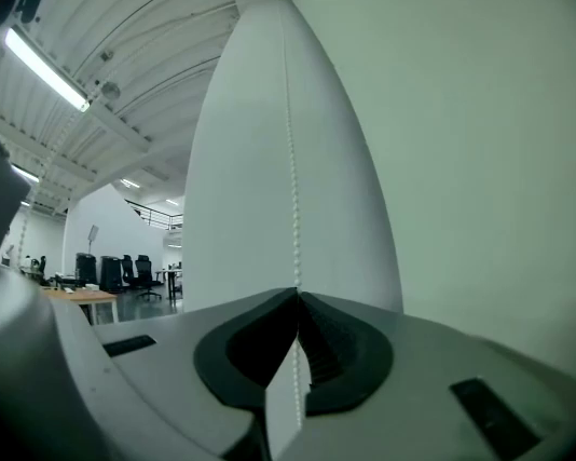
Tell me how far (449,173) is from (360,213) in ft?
0.318

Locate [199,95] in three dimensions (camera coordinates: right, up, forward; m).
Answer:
(-0.875, 1.246, 1.138)

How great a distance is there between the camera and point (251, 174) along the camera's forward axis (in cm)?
15.3

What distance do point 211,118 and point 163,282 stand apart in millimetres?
4801

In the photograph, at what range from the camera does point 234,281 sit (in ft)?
0.486

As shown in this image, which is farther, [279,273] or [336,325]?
[279,273]

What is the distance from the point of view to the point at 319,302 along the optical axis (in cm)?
9.2

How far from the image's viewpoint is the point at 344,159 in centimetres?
13.7

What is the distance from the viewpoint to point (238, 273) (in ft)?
0.483

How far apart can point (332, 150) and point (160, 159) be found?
244.5cm

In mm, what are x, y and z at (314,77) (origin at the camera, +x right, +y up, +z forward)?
(32, 200, 158)

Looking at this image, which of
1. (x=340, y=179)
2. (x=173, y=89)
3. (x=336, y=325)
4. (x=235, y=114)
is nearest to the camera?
(x=336, y=325)

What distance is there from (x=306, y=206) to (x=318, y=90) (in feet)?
0.494

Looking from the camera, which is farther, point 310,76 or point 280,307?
point 310,76

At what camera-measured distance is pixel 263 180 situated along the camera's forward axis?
15.0 centimetres

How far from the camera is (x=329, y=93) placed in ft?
0.489

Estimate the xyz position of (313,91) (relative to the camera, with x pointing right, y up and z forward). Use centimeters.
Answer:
(2.9, 16.8, 15.4)

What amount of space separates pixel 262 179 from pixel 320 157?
0.060 m

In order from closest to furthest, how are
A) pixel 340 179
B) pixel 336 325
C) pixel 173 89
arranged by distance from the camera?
pixel 336 325 < pixel 340 179 < pixel 173 89

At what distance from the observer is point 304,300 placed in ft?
0.317

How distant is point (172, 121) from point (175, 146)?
0.287 meters

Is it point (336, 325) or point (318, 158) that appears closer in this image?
point (336, 325)

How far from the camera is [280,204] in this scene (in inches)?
5.66
